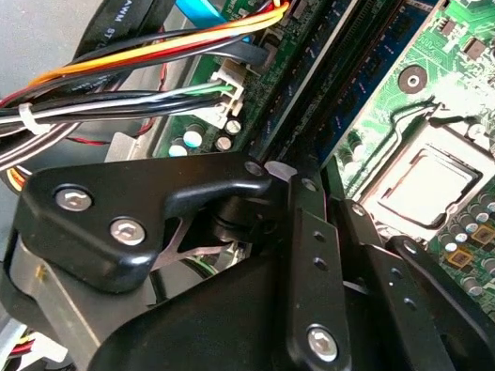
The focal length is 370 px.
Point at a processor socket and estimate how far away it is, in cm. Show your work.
Position in the image: (439, 169)
Endpoints: (388, 225), (467, 139)
Size in pixels = √((467 − 388)² + (225 − 139)²) = 117 px
Physical size ≈ 5.4 cm
Distance = focal length × physical size / size in pixels = 370 × 5.4 / 117 = 17.1 cm
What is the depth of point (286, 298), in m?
0.073
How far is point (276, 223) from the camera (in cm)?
11.2
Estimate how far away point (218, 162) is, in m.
0.110
